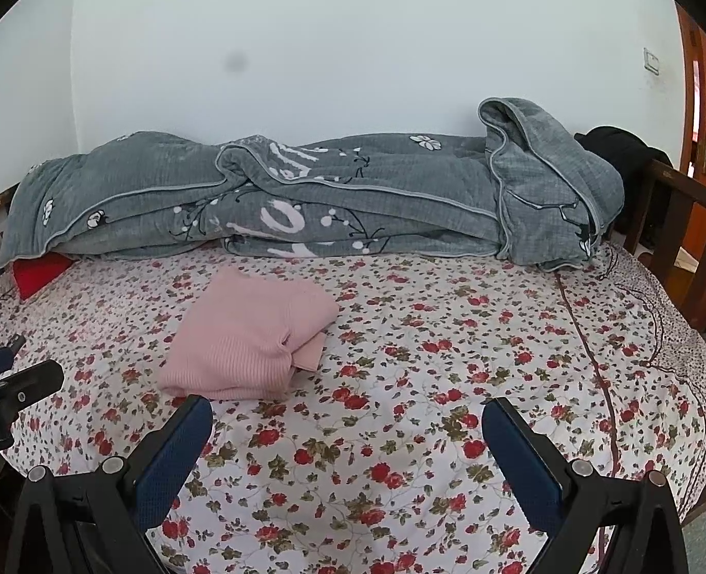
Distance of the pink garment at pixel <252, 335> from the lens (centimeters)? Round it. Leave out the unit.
36
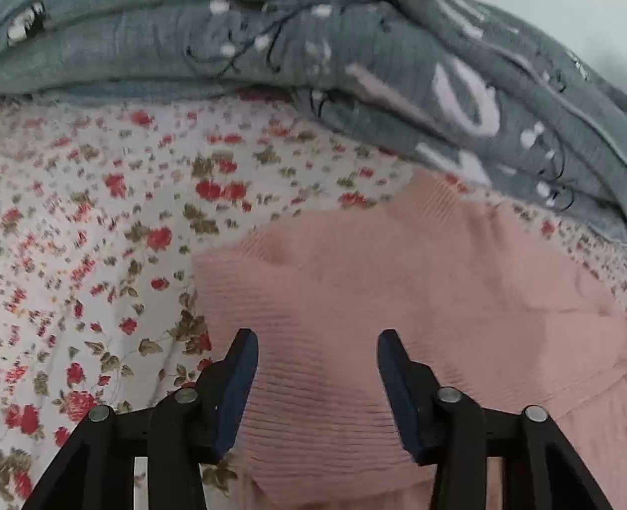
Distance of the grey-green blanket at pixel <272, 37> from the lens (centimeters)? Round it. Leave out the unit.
23
